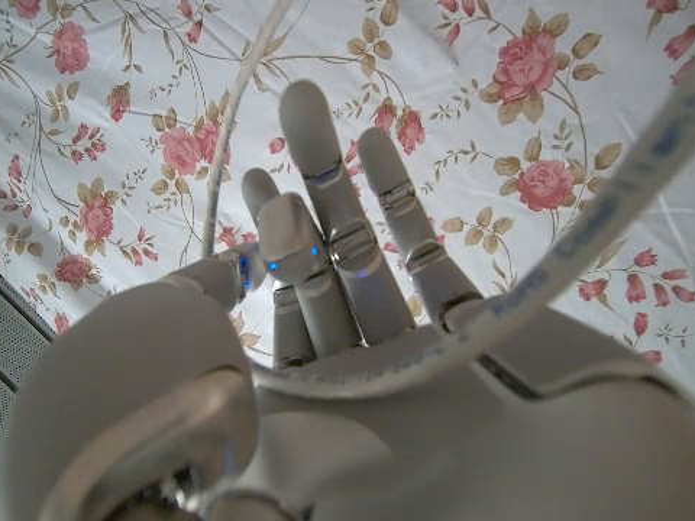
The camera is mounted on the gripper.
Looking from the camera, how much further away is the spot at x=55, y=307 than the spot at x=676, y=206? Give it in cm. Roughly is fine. Around 9 cm deeper.
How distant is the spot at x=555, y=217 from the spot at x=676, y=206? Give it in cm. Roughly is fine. Roughly 10 cm in a straight line.
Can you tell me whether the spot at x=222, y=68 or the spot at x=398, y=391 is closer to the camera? The spot at x=398, y=391, I think.
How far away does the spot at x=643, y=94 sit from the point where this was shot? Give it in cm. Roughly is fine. Somewhere near 34 cm.
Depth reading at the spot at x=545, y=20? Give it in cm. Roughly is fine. Around 34 cm.
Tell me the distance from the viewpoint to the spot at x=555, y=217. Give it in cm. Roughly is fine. Depth: 36 cm.
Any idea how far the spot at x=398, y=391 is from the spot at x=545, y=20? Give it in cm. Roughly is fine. I get 40 cm.
